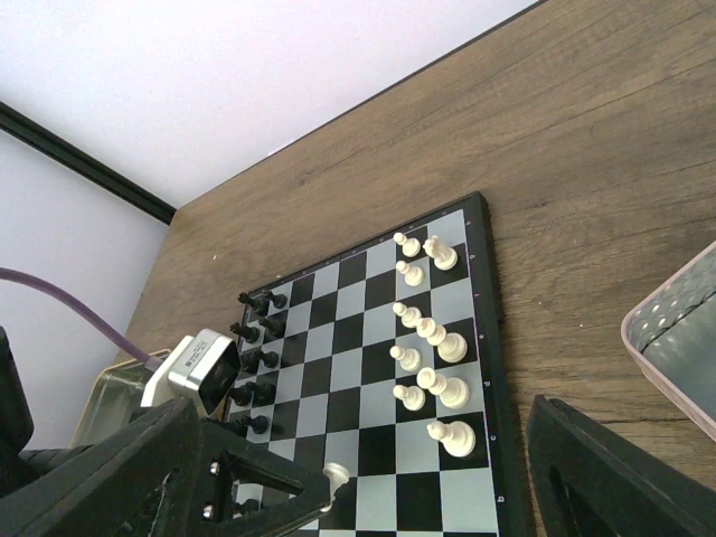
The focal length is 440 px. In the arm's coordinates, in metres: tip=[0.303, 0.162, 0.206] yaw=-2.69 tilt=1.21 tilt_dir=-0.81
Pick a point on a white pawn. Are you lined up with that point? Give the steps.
White pawn: pixel (455, 435)
Spot straight below the gripper: (606, 527)
Gap right in the image ≈ -0.059 m
Gap up in the image ≈ 0.048 m
Image right, in the arm's axes = (cos(yaw), sin(yaw)) = (cos(-2.69), sin(-2.69)) = (-0.900, -0.436)
Image up, in the arm's axes = (-sin(yaw), cos(yaw)) = (0.436, -0.900)
Move = gap right * image right + gap up * image up = -0.059 * (-0.900, -0.436) + 0.048 * (0.436, -0.900) = (0.074, -0.017) m
Target = tip + move = (0.303, 0.162) + (0.074, -0.017) = (0.377, 0.145) m
Distance to move = sqrt(0.074^2 + (-0.017)^2) = 0.076 m
Lined up (within 0.02 m)? 0.076 >= 0.02, so no
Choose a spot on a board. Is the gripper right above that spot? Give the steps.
Board: pixel (333, 413)
Spot straight below the gripper: (606, 527)
Gap right in the image ≈ -0.164 m
Gap up in the image ≈ 0.086 m
Image right, in the arm's axes = (cos(yaw), sin(yaw)) = (cos(-2.69), sin(-2.69)) = (-0.900, -0.436)
Image up, in the arm's axes = (-sin(yaw), cos(yaw)) = (0.436, -0.900)
Move = gap right * image right + gap up * image up = -0.164 * (-0.900, -0.436) + 0.086 * (0.436, -0.900) = (0.185, -0.006) m
Target = tip + move = (0.303, 0.162) + (0.185, -0.006) = (0.488, 0.156) m
Distance to move = sqrt(0.185^2 + (-0.006)^2) = 0.185 m
Lined up (within 0.02 m)? 0.185 >= 0.02, so no
